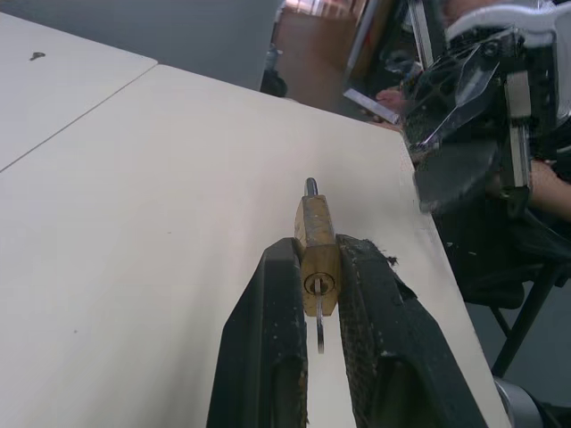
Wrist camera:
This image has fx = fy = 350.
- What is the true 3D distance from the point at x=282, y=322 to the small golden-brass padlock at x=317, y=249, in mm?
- 29 mm
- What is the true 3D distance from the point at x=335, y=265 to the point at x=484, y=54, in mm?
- 113 mm
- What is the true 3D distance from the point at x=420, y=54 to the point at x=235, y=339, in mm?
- 162 mm
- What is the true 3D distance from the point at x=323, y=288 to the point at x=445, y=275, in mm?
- 263 mm
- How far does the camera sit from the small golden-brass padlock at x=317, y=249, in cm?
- 8.9 cm
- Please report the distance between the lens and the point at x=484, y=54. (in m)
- 0.139 m
